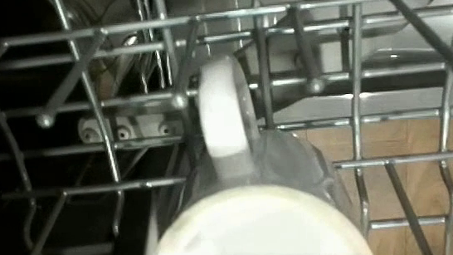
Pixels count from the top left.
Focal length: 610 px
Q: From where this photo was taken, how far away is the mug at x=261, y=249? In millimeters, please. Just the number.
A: 199
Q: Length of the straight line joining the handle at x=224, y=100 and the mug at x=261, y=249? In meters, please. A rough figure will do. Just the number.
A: 0.05
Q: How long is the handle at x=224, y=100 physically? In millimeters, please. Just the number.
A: 45
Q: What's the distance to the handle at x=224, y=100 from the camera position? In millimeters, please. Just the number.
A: 209
